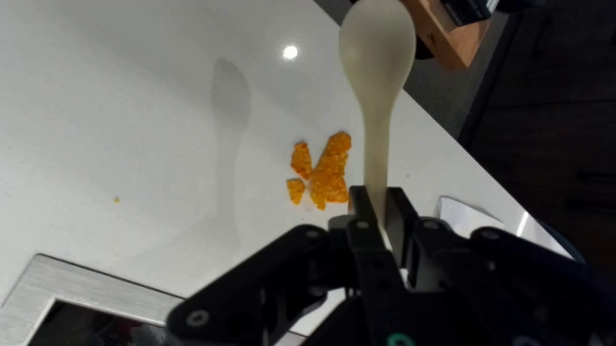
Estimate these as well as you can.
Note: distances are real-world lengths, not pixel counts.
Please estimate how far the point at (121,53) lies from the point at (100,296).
Roughly 0.127 meters.
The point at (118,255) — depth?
Roughly 0.189 meters.
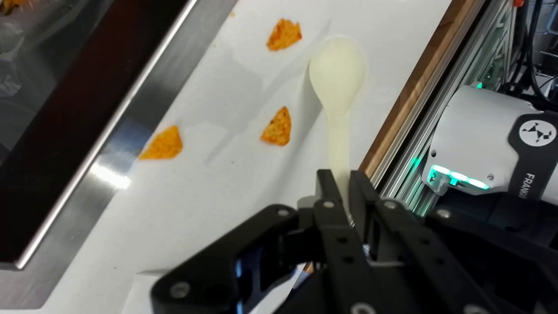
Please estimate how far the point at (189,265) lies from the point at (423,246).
Roughly 0.069 meters.
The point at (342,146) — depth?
Roughly 0.181 meters.
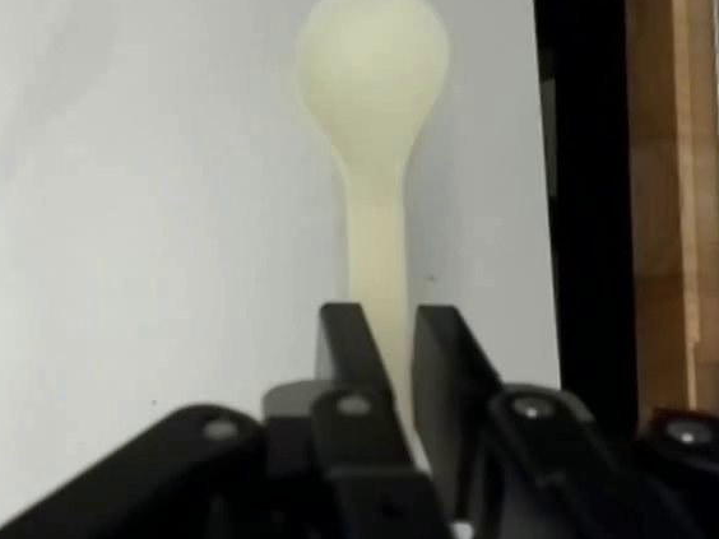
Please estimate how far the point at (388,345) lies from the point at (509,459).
Roughly 0.060 meters.
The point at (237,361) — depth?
Roughly 0.283 meters.
